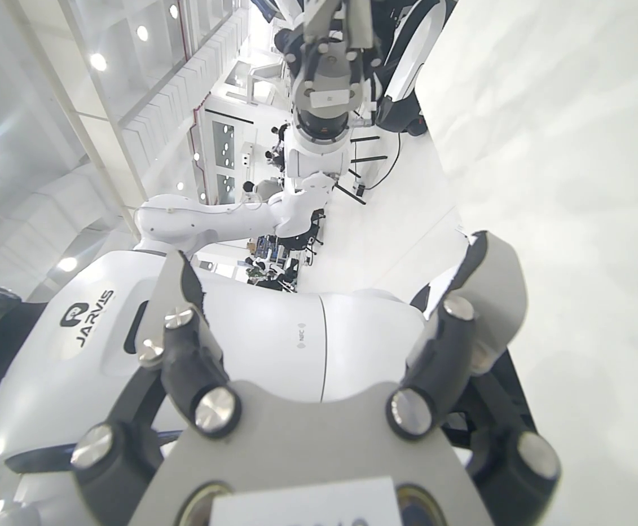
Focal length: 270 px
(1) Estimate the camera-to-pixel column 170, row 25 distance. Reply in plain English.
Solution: From the viewpoint of this photo, pixel column 170, row 25 is 4.33 m away.
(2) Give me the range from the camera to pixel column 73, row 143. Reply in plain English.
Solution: From where the picture was taken, pixel column 73, row 143 is about 3.81 m away.
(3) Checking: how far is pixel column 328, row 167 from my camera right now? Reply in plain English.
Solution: Looking through the camera, pixel column 328, row 167 is about 0.36 m away.
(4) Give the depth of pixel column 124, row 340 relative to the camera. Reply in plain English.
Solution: In camera coordinates, pixel column 124, row 340 has a depth of 0.34 m.
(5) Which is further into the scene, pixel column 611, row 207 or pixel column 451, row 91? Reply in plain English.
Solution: In this photo, of pixel column 611, row 207 and pixel column 451, row 91, the more distant one is pixel column 451, row 91.
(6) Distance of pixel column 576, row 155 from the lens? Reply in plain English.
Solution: The z-distance from the camera to pixel column 576, row 155 is 0.19 m.
